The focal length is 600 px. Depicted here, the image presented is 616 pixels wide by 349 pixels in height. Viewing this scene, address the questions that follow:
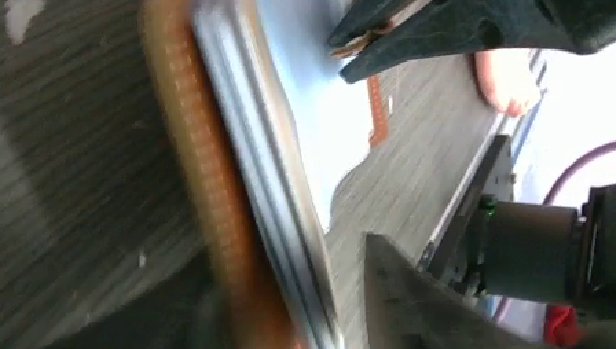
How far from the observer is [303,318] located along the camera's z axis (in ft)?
0.412

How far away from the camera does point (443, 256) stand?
0.343 metres

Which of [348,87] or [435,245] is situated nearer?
[348,87]

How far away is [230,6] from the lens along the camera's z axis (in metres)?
0.100

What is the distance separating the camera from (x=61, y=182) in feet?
0.409

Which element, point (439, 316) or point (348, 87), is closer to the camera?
point (439, 316)

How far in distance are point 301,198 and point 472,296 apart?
0.949 ft

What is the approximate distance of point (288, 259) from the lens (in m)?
0.118

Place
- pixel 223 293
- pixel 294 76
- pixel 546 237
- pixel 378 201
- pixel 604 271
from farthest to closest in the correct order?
1. pixel 546 237
2. pixel 604 271
3. pixel 378 201
4. pixel 294 76
5. pixel 223 293

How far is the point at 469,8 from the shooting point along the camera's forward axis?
13.8cm

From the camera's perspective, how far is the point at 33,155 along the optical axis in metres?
0.118

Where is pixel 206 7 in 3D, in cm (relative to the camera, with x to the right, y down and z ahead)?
(-1.7, -2.8, 10.0)

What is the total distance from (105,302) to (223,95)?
0.064 m

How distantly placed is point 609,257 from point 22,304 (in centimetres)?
29.9

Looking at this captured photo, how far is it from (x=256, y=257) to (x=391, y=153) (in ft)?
0.558

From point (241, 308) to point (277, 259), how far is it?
0.012 metres

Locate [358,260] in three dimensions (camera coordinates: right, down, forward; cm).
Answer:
(2.2, 3.7, 25.5)

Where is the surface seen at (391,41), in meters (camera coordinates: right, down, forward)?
(0.024, -0.038, 0.172)

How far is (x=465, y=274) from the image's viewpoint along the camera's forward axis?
369mm

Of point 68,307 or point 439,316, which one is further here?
point 68,307

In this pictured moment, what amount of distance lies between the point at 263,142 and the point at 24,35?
0.172 ft

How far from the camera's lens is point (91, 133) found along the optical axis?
130 millimetres

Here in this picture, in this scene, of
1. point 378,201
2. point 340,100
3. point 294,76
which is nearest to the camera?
point 294,76
